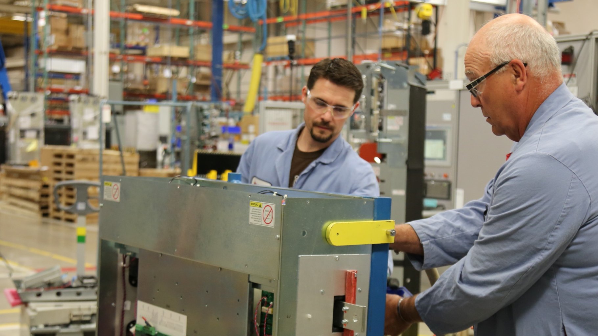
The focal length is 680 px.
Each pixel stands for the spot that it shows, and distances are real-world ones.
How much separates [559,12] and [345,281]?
11.9 meters

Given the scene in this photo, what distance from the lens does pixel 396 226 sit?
1889mm

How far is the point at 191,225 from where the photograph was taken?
1.86 meters

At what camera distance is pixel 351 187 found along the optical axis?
2.54 m

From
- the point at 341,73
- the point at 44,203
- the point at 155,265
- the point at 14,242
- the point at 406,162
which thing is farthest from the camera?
the point at 44,203

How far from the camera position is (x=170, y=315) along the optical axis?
2048mm

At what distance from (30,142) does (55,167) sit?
156 cm

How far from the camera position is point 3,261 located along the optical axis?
26.0ft

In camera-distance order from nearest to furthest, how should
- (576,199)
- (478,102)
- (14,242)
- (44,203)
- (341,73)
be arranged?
1. (576,199)
2. (478,102)
3. (341,73)
4. (14,242)
5. (44,203)

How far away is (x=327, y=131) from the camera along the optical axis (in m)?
2.58

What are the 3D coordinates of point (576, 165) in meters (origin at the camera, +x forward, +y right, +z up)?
(1.53, 0.62, 0.01)

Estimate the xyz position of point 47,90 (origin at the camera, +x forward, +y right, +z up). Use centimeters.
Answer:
(1389, -516, 160)

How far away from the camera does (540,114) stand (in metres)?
1.69

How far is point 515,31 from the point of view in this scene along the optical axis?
5.39 ft

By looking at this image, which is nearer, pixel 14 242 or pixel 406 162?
pixel 406 162

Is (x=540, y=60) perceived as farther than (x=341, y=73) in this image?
No

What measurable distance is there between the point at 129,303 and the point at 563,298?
147 cm

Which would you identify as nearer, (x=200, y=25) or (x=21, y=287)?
(x=21, y=287)

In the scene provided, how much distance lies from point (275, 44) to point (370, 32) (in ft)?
8.09

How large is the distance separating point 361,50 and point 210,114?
6329 mm

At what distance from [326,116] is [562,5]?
457 inches

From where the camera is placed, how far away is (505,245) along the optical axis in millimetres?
1566

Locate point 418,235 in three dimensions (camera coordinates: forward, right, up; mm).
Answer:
(1911, 336, -192)
